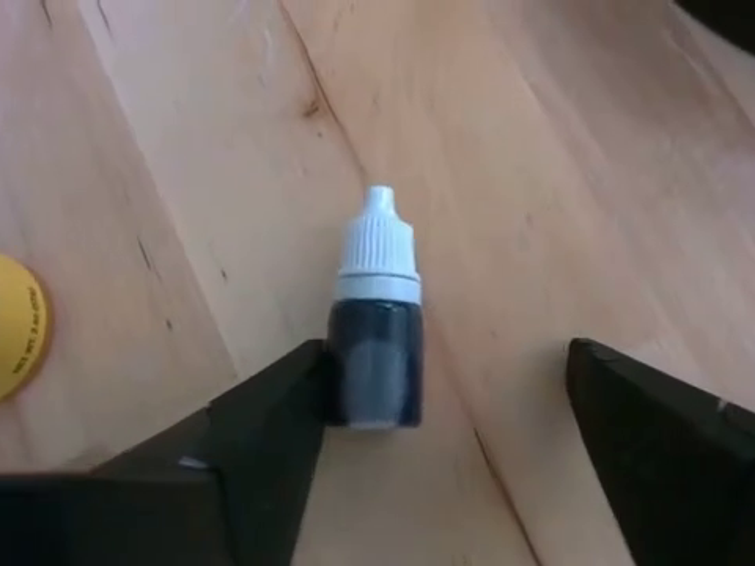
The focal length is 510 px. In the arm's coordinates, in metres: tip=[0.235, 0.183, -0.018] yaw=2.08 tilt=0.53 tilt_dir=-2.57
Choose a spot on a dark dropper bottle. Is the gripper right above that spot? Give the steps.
Dark dropper bottle: pixel (375, 329)
Going straight down, the gripper lands at: (460, 365)
Gap right in the picture: about -0.016 m
Gap up in the picture: about 0.006 m
Picture right, in the arm's axes = (cos(yaw), sin(yaw)) = (cos(2.08), sin(2.08)) = (-0.487, 0.873)
Picture up, in the arm's axes = (-sin(yaw), cos(yaw)) = (-0.873, -0.487)
Move = gap right * picture right + gap up * picture up = -0.016 * (-0.487, 0.873) + 0.006 * (-0.873, -0.487) = (0.003, -0.017) m
Target = tip + move = (0.235, 0.183) + (0.003, -0.017) = (0.238, 0.166) m
Distance to move = sqrt(0.003^2 + (-0.017)^2) = 0.017 m
Lined up (within 0.02 m)? 0.017 < 0.02, so yes
